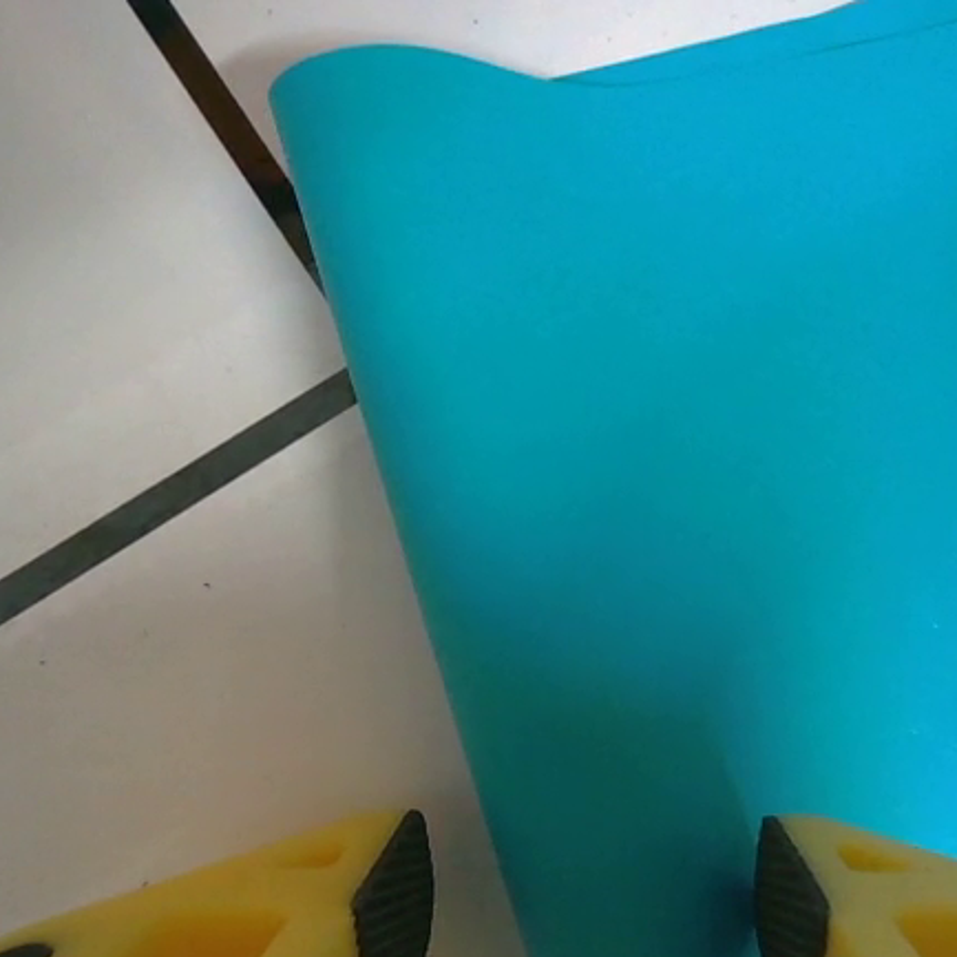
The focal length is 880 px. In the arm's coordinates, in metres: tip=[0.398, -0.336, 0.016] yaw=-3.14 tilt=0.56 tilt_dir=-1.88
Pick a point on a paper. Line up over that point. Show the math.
Paper: pixel (726, 330)
Where the gripper would land: (594, 854)
Gap right in the image ≈ 0.016 m
Gap up in the image ≈ 0.058 m
Image right, in the arm's axes = (cos(yaw), sin(yaw)) = (cos(-3.14), sin(-3.14)) = (-1.000, -0.002)
Image up, in the arm's axes = (-sin(yaw), cos(yaw)) = (0.002, -1.000)
Move = gap right × image right + gap up × image up = 0.016 × (-1.000, -0.002) + 0.058 × (0.002, -1.000) = (-0.016, -0.058) m
New position = tip + move = (0.398, -0.336) + (-0.016, -0.058) = (0.382, -0.394) m
Length of the move = √((-0.016)² + (-0.058)²) = 0.060 m
Already lined up (within 0.02 m)? 0.060 ≥ 0.02, so no
